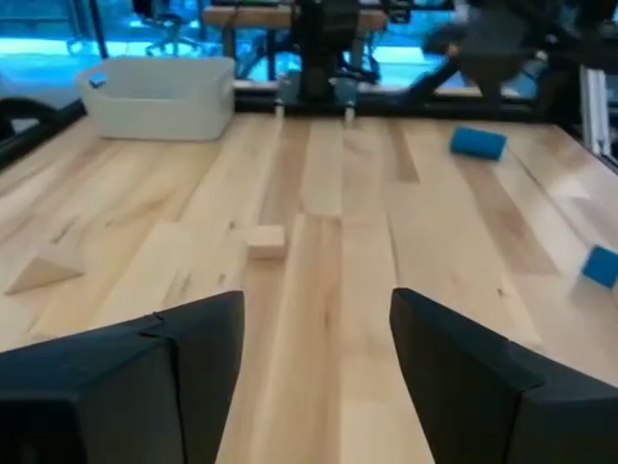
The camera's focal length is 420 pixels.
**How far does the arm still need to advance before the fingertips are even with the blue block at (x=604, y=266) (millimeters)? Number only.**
198

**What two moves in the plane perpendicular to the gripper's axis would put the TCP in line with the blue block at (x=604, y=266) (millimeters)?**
right: 242 / down: 75

